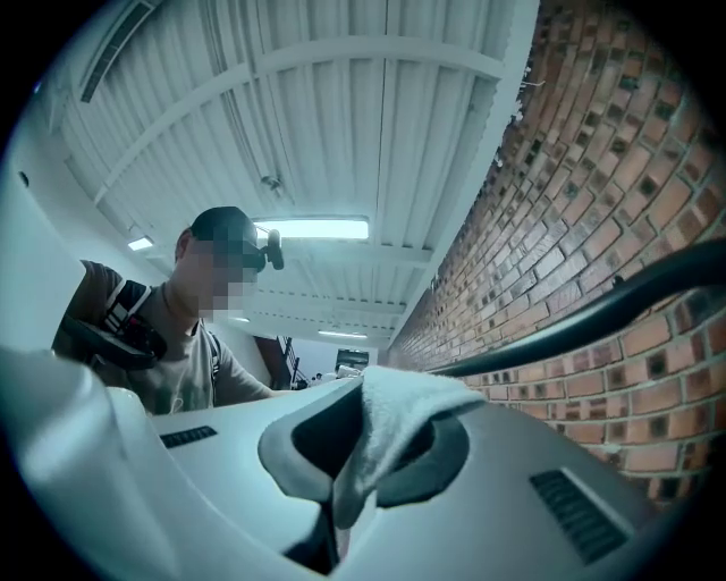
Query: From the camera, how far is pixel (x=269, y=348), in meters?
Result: about 6.41 m
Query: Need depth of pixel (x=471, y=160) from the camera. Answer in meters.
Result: about 0.97 m
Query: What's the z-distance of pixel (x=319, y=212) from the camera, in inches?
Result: about 62 in
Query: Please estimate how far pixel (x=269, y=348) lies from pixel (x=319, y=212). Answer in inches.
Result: about 267 in
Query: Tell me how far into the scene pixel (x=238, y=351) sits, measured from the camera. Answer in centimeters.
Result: about 494 cm
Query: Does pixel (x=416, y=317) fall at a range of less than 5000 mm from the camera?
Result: yes
